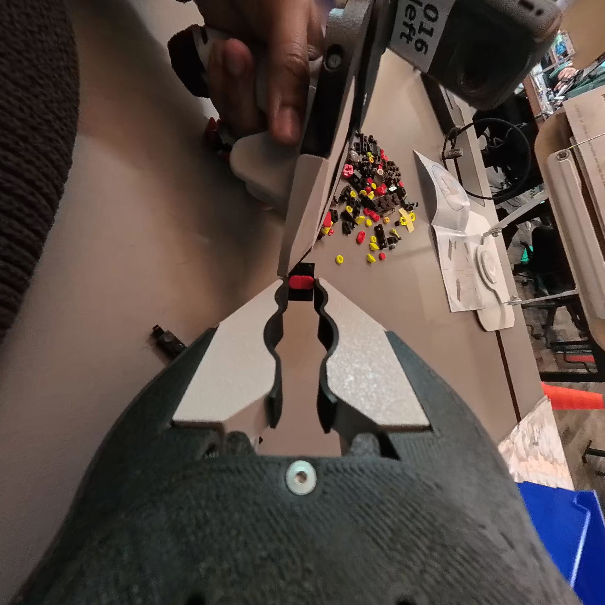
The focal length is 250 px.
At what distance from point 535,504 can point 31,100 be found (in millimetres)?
428

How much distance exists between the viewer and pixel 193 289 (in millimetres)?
167

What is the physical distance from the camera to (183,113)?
0.619 ft

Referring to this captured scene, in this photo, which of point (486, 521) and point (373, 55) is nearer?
point (486, 521)

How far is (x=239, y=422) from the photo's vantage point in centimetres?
6.5

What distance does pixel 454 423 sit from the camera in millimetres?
64

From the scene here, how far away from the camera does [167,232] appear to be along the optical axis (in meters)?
0.17

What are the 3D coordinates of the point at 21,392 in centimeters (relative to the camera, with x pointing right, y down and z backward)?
(-12.7, 4.1, -11.5)

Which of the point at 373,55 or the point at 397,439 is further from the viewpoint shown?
the point at 373,55

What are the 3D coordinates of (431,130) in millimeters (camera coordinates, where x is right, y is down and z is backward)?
(238, -316, -467)

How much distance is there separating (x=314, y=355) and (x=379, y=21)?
202 mm

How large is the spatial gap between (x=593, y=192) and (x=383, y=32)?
1.141ft

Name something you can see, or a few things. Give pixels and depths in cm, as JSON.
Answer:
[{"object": "instruction booklet", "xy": [458, 262], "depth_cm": 40.3}, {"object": "red tile", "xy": [301, 283], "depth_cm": 14.8}]

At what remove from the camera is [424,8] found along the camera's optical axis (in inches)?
5.28

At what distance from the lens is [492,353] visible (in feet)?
1.36

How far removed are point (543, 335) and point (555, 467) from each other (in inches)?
130.23

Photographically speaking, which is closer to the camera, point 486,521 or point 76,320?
point 486,521

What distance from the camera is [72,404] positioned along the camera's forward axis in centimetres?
12.3
